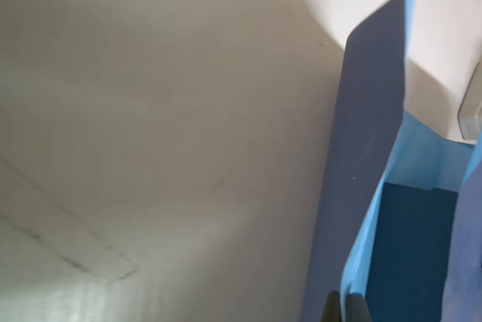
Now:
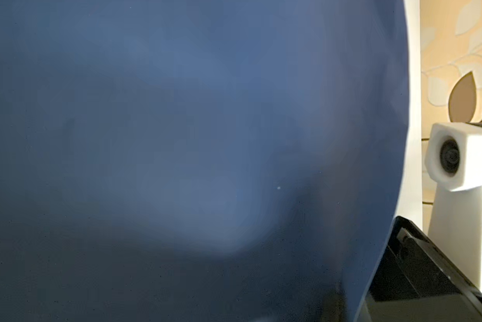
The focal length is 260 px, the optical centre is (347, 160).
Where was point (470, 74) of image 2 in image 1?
out of view
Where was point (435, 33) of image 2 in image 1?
out of view
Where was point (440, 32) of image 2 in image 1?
out of view
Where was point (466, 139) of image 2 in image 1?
out of view
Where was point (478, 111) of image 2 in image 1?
out of view
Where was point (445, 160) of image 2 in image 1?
out of view
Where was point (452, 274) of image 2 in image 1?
out of view
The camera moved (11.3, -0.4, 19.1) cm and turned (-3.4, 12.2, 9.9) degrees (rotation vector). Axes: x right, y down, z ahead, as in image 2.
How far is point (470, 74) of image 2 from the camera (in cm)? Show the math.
Same point in image 1: out of view, so can't triangulate
Depth by eye ≈ 55.9 cm
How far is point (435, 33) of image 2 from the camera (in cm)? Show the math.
Same point in image 1: out of view, so can't triangulate
Depth by eye ≈ 59.0 cm
